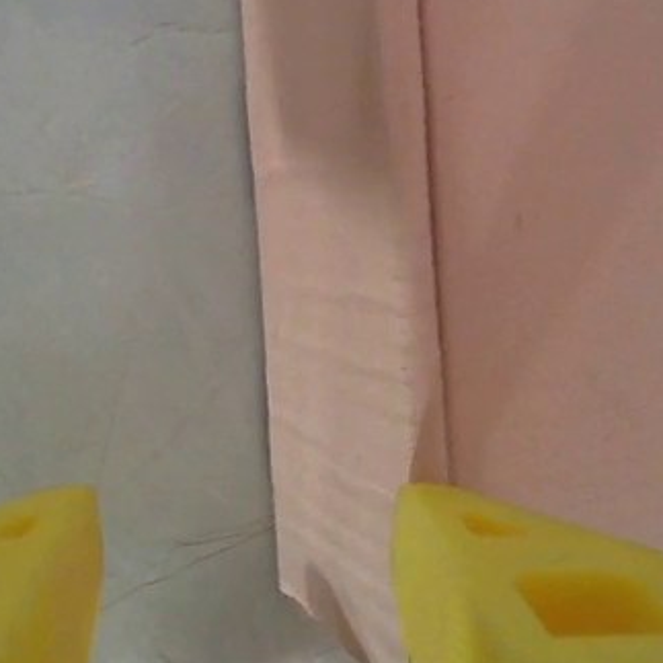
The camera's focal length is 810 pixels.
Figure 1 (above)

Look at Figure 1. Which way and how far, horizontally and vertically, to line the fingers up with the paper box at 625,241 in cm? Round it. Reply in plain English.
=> Move 5 cm to the right and 2 cm up.
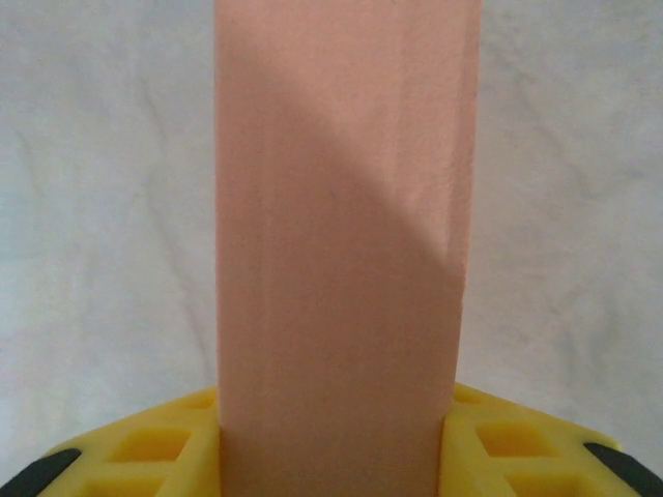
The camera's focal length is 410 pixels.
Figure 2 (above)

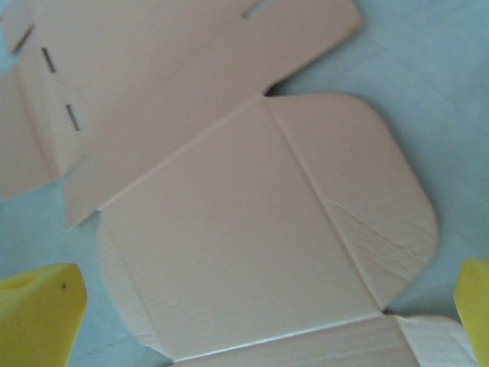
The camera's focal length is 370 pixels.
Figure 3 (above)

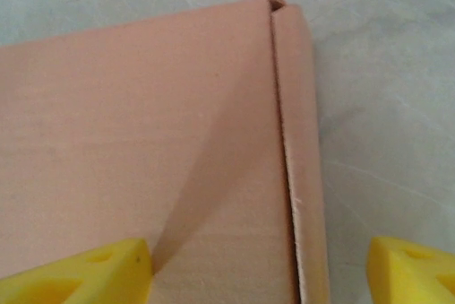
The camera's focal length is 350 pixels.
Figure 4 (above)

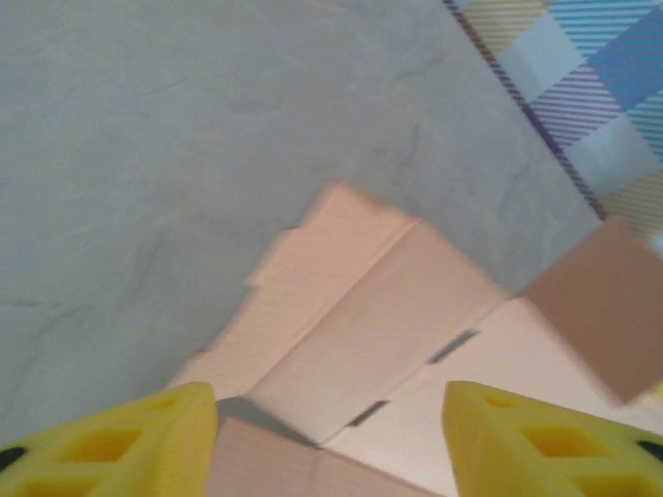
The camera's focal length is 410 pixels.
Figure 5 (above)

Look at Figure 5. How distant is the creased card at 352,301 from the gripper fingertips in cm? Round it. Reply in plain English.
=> Looks like 5 cm.
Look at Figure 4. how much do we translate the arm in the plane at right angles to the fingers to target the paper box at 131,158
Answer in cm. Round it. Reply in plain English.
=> It needs 4 cm to the left and 2 cm up.
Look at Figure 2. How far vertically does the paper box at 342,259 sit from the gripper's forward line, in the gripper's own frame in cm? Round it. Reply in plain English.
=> You need 4 cm up.
